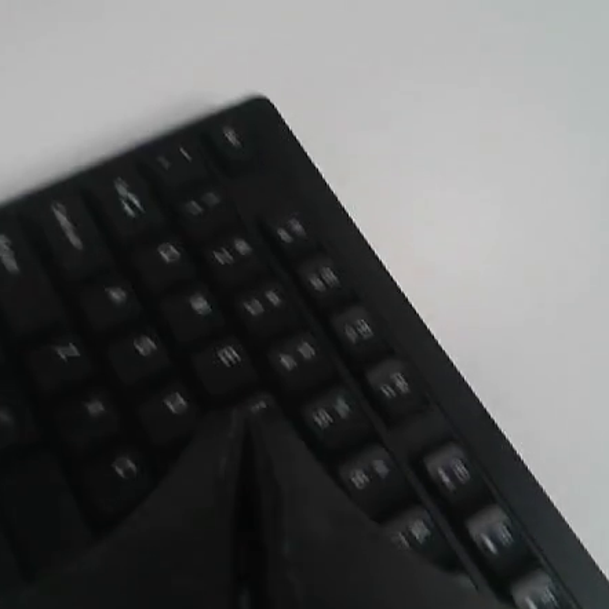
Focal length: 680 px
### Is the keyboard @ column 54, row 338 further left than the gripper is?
Yes

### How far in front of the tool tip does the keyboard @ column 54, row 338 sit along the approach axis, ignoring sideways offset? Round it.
7 centimeters

